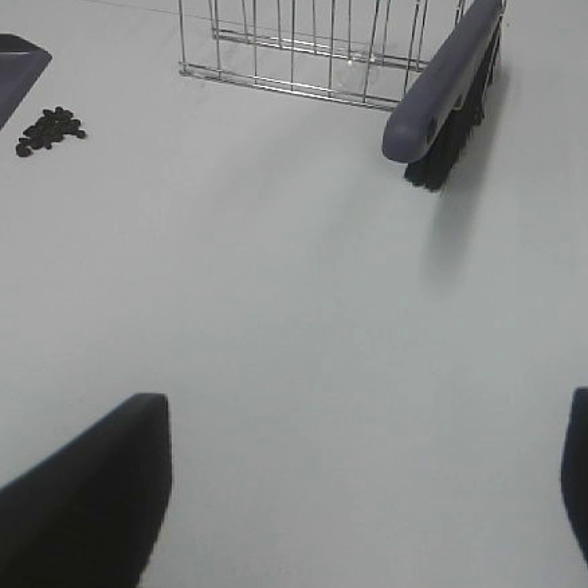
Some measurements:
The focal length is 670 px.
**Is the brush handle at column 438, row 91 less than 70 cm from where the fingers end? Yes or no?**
yes

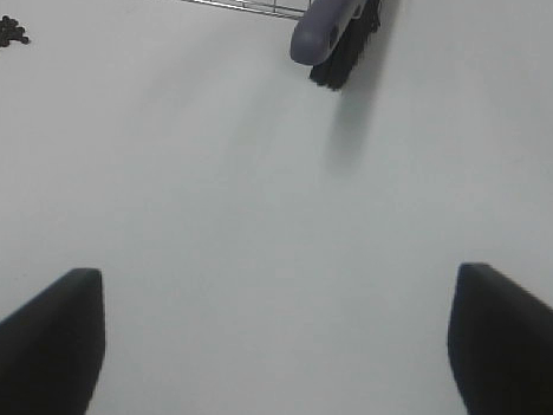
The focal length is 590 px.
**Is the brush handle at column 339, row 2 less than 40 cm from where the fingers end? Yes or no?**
yes

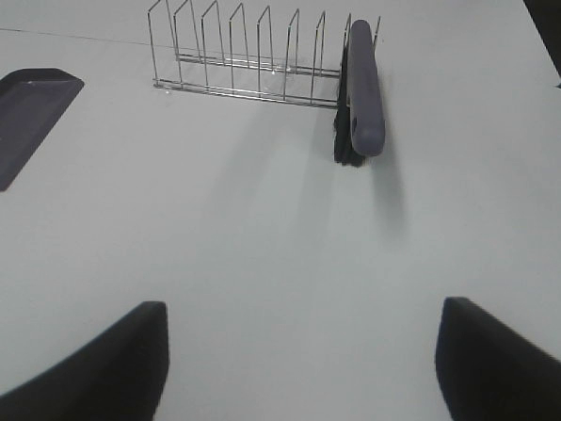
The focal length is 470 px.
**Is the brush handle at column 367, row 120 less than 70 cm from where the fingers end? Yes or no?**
yes

